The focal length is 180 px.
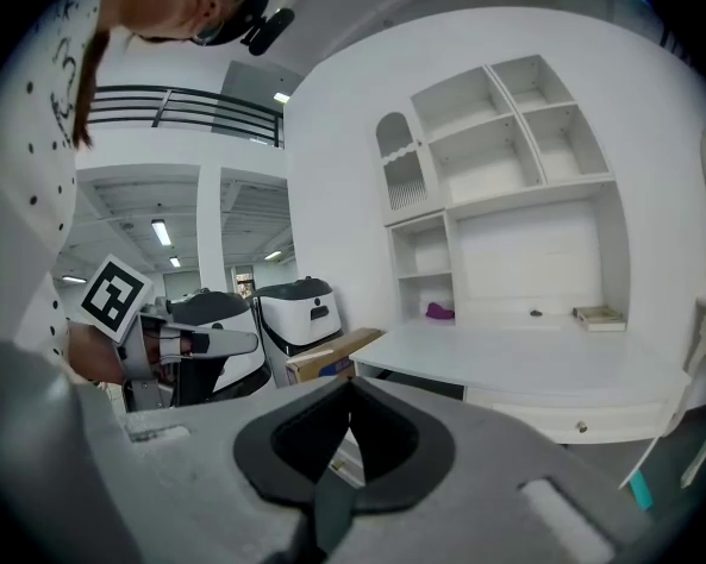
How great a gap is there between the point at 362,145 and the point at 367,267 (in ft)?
2.974

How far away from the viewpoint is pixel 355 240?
1.303 m

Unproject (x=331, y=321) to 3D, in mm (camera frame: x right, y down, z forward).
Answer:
(-152, 282, 1250)

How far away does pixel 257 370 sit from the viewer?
0.781m

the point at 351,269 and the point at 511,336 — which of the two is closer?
the point at 511,336

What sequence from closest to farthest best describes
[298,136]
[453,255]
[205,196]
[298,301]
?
[453,255], [298,301], [205,196], [298,136]

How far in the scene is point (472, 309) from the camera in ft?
2.630

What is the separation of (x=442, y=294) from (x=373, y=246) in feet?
1.765

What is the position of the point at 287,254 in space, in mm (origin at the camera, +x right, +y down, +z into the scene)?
(-2119, -914, 5616)

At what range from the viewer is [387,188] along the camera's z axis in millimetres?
797

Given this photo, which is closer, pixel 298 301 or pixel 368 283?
pixel 298 301

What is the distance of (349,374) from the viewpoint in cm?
90.4

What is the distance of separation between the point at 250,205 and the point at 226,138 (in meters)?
1.342

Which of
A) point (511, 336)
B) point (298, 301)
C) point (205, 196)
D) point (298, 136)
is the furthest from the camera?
point (298, 136)

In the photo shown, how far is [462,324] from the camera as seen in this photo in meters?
0.673

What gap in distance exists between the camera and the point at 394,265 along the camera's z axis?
843 mm

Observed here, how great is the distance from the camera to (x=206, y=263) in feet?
4.298

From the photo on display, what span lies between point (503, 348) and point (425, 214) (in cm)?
57.4

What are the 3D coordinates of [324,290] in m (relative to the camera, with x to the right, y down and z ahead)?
(-0.200, 0.062, 1.246)

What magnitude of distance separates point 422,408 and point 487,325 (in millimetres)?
767

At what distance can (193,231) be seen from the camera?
2677 mm

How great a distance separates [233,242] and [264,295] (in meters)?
4.175

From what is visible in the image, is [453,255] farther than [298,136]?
No
